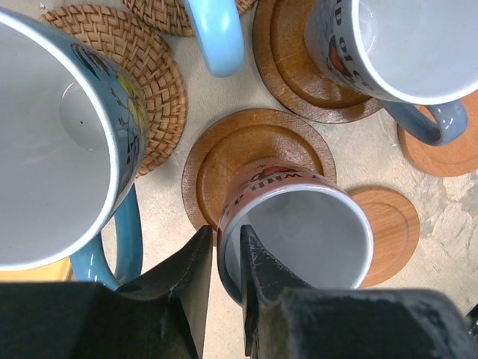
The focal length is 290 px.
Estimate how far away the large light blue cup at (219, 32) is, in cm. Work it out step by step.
Physical span ≈ 1.4 cm
Opposite edges: (198, 40), (240, 26)
Span in pixels = √((240 − 198)² + (40 − 26)²) = 44 px
Distance from the camera = focal length × physical span / span in pixels = 290 × 1.4 / 44 = 9.2 cm
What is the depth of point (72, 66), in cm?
7.8
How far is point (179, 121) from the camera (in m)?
0.190
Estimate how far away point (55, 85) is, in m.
0.157
